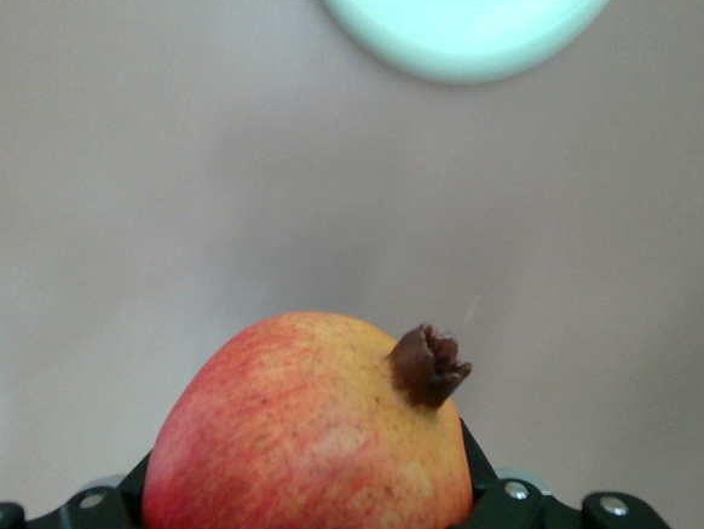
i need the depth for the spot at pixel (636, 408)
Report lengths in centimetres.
approx. 46.1 centimeters

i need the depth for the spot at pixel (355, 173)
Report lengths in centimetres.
approx. 34.5 centimeters

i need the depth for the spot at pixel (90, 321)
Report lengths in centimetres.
approx. 36.3 centimeters

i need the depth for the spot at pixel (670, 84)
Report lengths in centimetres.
approx. 34.7 centimeters

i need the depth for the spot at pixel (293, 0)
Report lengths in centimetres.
approx. 29.9 centimeters

